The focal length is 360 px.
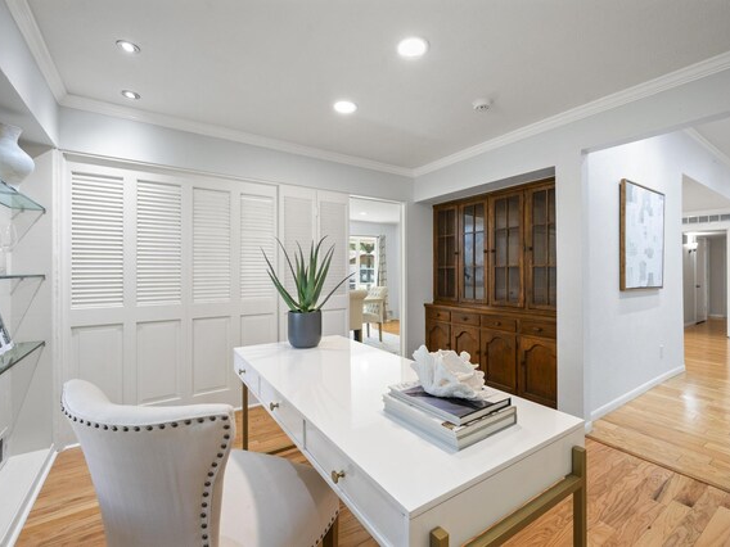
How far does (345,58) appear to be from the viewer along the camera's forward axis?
1.95 meters

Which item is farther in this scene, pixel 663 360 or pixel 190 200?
pixel 663 360

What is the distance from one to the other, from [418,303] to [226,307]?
2.11 m

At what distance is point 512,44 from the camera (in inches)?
70.3

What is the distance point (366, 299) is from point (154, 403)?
4.18 meters

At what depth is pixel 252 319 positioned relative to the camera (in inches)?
124

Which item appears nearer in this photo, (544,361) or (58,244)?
(58,244)

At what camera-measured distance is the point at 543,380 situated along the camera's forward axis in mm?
2949

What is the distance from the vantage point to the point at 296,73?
2107mm

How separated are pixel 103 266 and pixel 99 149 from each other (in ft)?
2.60

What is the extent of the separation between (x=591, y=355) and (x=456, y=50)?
2286 mm

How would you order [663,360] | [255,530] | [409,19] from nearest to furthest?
[255,530], [409,19], [663,360]

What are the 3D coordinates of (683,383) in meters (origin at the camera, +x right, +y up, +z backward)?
(3.21, -1.11, -3.51)

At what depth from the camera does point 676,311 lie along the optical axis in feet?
12.2

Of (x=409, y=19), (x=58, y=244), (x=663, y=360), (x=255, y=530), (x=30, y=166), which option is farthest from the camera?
(x=663, y=360)

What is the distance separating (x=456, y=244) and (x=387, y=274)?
4.97 m

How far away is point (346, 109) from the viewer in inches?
100

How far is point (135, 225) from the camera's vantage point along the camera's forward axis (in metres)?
2.69

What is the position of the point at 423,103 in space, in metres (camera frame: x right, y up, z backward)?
(0.40, 1.16, -2.44)

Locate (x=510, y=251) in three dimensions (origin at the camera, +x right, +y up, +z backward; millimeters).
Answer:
(1399, 216, -3392)

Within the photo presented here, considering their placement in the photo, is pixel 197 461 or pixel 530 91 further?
pixel 530 91

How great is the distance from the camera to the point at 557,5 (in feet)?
4.98

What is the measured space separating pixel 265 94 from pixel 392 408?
214cm
